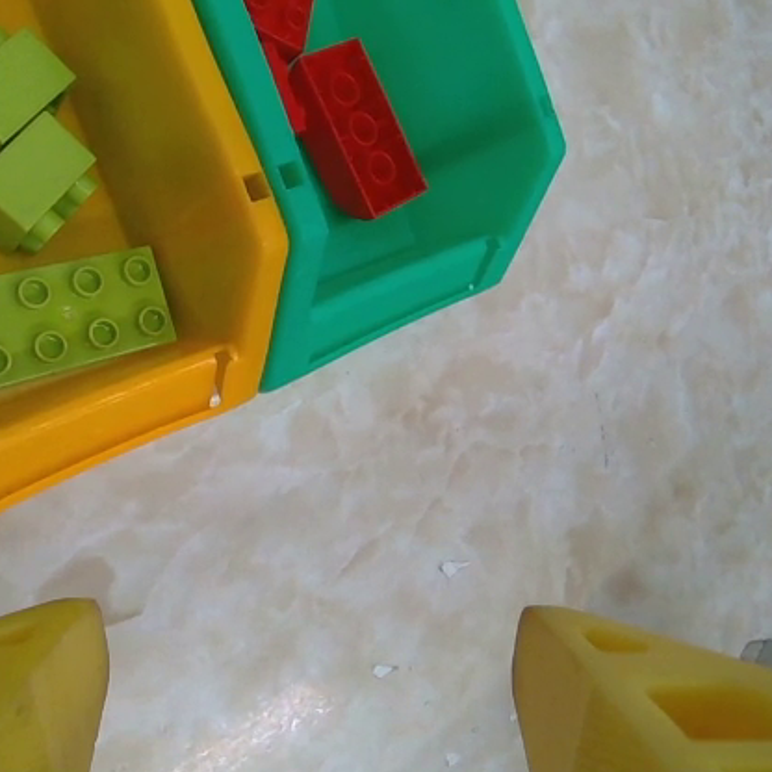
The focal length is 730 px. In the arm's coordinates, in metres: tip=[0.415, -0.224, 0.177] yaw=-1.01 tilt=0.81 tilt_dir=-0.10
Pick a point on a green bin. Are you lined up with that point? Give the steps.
Green bin: pixel (505, 162)
Spot straight below the gripper: (34, 546)
Error right in the picture ≈ 0.141 m
Error up in the picture ≈ 0.136 m
Picture right, in the arm's axes = (cos(yaw), sin(yaw)) = (cos(-1.01), sin(-1.01)) = (0.532, -0.847)
Picture up, in the arm's axes = (-sin(yaw), cos(yaw)) = (0.847, 0.532)
Move = error right × picture right + error up × picture up = 0.141 × (0.532, -0.847) + 0.136 × (0.847, 0.532) = (0.190, -0.047) m
Target = tip + move = (0.415, -0.224) + (0.190, -0.047) = (0.605, -0.271) m
Distance to move = √(0.190² + (-0.047)²) = 0.196 m
Lined up (within 0.02 m)? 0.196 ≥ 0.02, so no
